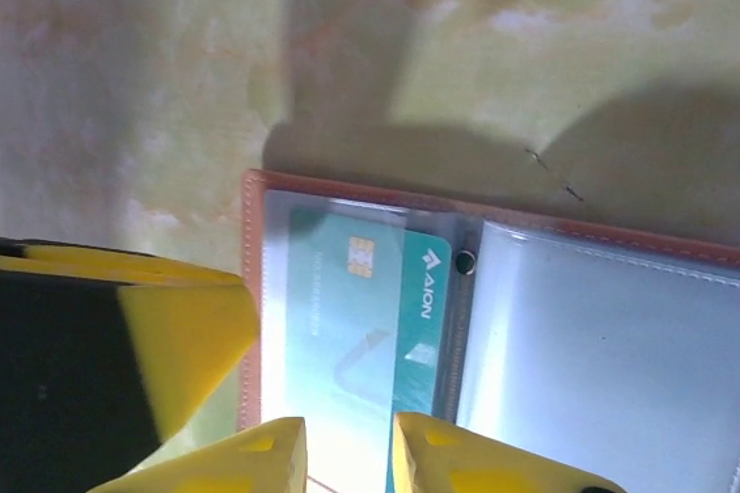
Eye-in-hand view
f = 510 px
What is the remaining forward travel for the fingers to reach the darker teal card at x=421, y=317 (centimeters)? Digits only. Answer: 4.6
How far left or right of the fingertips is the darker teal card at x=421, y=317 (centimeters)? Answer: right: 2.0
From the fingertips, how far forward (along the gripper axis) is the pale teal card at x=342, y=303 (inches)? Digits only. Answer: 2.4
